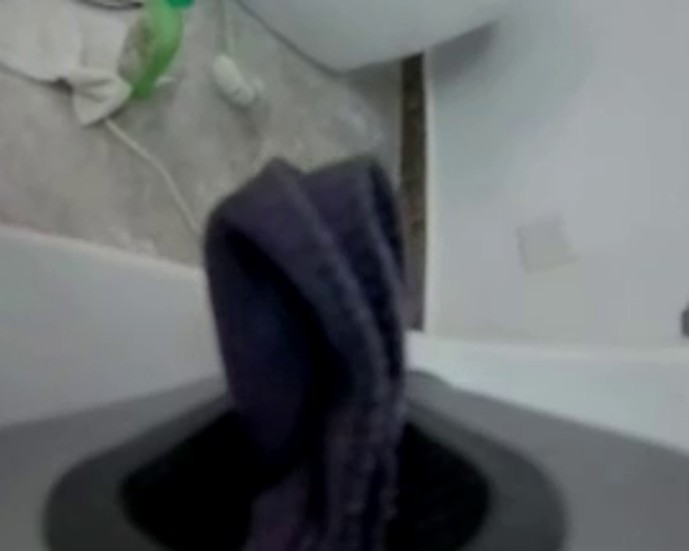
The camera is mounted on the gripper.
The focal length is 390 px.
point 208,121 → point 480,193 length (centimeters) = 54.8
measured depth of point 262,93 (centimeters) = 69.6
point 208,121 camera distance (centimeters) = 60.3
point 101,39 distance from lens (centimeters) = 47.1
